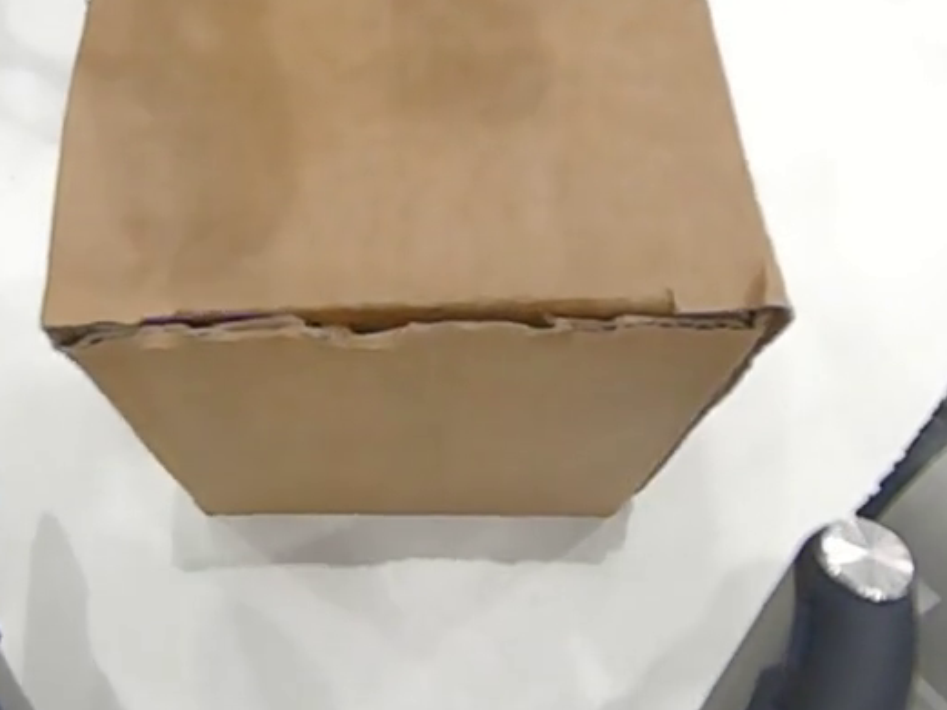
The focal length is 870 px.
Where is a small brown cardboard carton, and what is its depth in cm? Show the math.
Position in the image: (406, 204)
Edge pixels: (59, 183), (751, 183)
Apparent size = 751 - 59 = 692 px
True size ~ 7.8 cm
Depth = focal length * true size / apparent size = 870 * 7.8 / 692 = 9.8 cm
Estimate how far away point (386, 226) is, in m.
0.095
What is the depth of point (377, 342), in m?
0.096
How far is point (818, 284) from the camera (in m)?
0.185
